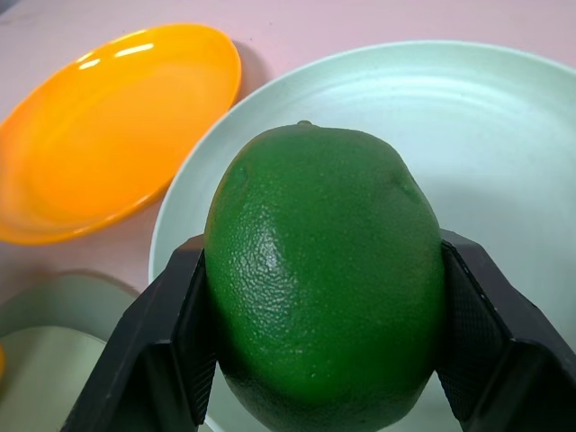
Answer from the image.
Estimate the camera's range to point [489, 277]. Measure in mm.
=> Its depth is about 67 mm.
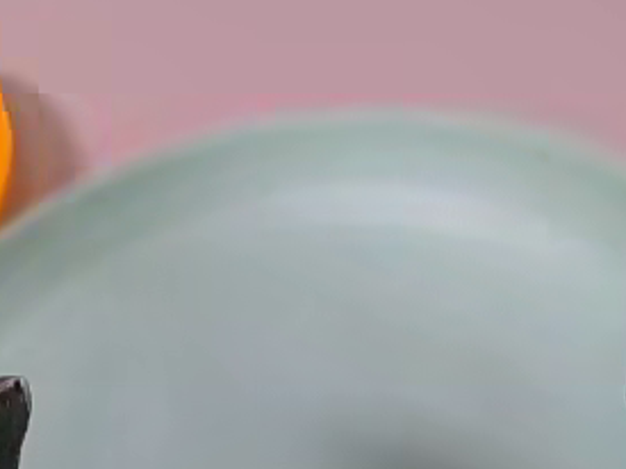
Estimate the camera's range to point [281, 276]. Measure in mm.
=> Its depth is about 207 mm.
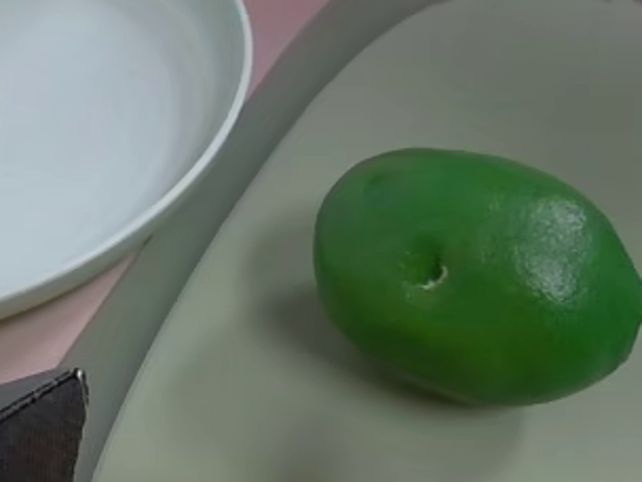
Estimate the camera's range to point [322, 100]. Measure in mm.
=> Its depth is about 252 mm.
